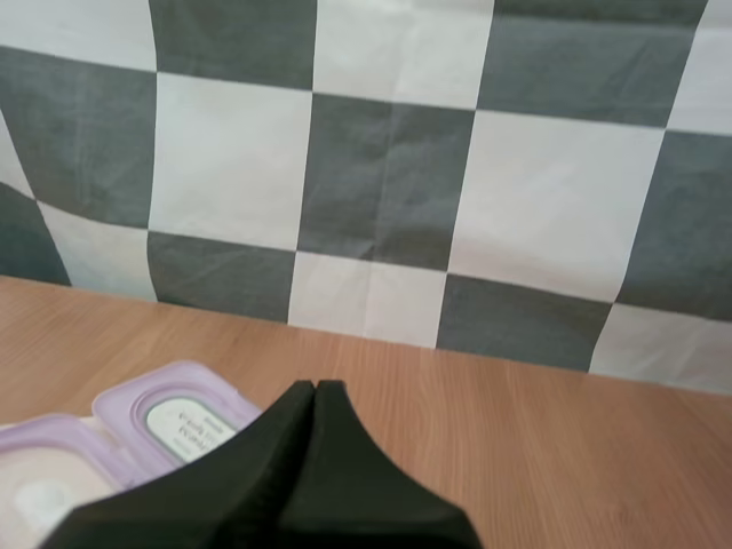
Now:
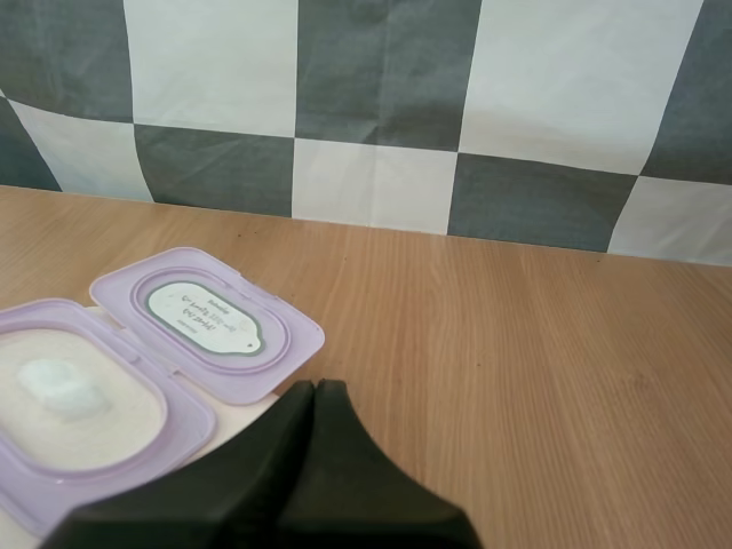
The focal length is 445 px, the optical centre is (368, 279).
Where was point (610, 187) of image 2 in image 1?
[588, 311]
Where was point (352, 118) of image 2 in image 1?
[351, 237]
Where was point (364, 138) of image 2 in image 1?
[361, 256]
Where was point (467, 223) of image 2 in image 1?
[454, 338]
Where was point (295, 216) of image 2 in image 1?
[291, 323]
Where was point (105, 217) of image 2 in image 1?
[108, 315]
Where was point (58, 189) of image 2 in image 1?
[68, 283]
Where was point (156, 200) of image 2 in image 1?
[159, 299]
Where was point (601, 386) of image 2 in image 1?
[585, 517]
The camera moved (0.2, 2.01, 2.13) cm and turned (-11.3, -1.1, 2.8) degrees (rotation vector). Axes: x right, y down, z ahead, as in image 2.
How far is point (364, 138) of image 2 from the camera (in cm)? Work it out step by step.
Same point in image 1: (361, 256)
Lens distortion: small
Without the rotation = (361, 256) rotated by (11.3, 1.1, -2.8) degrees = (366, 166)
Parallax in y = 166 − 138 = 28 px
Pixels from centre = 166 − 279 = -113 px
Depth = (focal length × move down − pixels from centre × move ahead) / parallax = (445 × 2.01 − (-113) × 2.13) / 28 = (894.45 − (-240.69)) / 28 = 1135.14 / 28 = 40.5 cm
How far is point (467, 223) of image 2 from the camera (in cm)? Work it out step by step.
Same point in image 1: (454, 338)
Lens distortion: small
Without the rotation = (454, 338) rotated by (11.3, 1.1, -2.8) degrees = (463, 245)
Parallax in y = 245 − 223 = 22 px
Pixels from centre = 245 − 279 = -34 px
Depth = (focal length × move down − pixels from centre × move ahead) / parallax = (445 × 2.01 − (-34) × 2.13) / 22 = (894.45 − (-72.42)) / 22 = 966.87 / 22 = 43.9 cm
